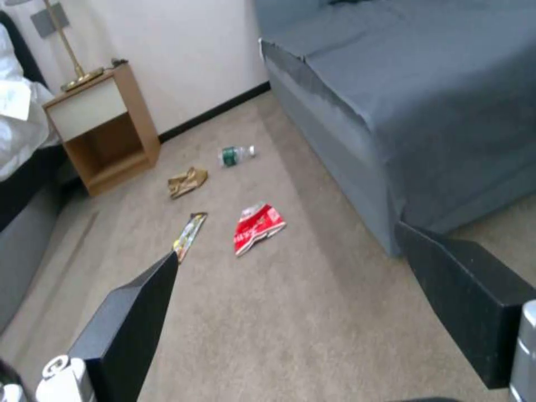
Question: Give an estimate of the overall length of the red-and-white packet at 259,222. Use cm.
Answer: around 14.7 cm

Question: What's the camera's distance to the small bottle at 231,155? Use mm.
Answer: The depth is 1223 mm.

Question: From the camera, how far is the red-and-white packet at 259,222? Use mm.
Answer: The camera is 848 mm from the red-and-white packet at 259,222.

